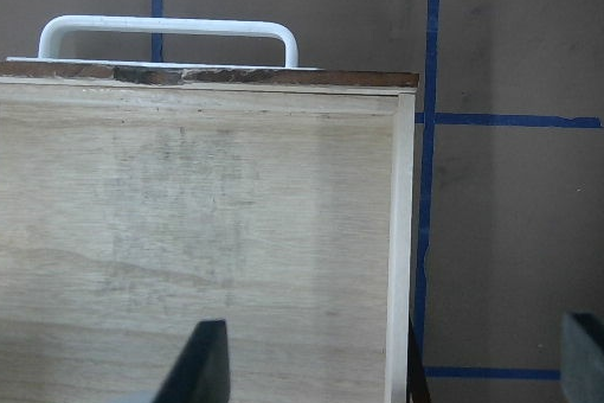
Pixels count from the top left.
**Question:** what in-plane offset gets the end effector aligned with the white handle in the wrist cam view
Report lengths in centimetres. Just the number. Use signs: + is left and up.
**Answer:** 19.3, 10.5

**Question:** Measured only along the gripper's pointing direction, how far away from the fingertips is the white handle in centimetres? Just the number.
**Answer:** 19.7

